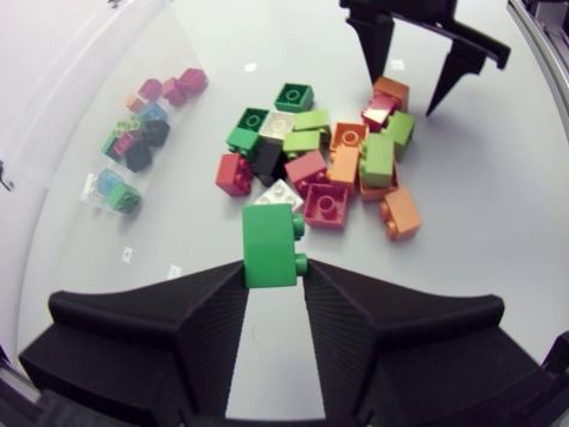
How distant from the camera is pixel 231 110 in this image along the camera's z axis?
0.309 m

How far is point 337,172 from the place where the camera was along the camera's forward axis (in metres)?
0.206

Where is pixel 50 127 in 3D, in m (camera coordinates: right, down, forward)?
(-0.199, -0.069, 0.154)

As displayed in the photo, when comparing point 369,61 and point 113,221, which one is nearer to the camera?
point 369,61

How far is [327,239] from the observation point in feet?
0.735

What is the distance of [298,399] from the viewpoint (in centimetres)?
18.5

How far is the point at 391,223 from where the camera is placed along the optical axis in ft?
0.605

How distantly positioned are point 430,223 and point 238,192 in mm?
176

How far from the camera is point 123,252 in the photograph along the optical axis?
0.290 metres

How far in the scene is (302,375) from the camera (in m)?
0.192

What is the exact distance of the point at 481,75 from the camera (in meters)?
0.222

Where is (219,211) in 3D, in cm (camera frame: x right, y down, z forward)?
(-6.5, -0.1, 26.5)

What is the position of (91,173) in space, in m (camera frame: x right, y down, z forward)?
(-0.197, -0.037, 0.222)

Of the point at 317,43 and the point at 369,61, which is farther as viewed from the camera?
the point at 317,43

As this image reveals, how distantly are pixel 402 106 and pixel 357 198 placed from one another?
98mm

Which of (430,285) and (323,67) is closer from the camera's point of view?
(430,285)

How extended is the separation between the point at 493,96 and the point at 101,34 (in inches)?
16.06

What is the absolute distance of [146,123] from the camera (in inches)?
10.65

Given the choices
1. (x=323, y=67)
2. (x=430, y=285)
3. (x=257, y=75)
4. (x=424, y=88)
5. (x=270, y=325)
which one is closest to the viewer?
(x=430, y=285)

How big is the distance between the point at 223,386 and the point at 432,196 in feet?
0.692

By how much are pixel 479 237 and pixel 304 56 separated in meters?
0.293

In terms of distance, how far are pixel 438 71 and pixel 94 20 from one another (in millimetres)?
489

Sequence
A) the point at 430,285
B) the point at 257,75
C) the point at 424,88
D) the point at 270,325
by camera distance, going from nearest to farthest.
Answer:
the point at 430,285 → the point at 270,325 → the point at 424,88 → the point at 257,75
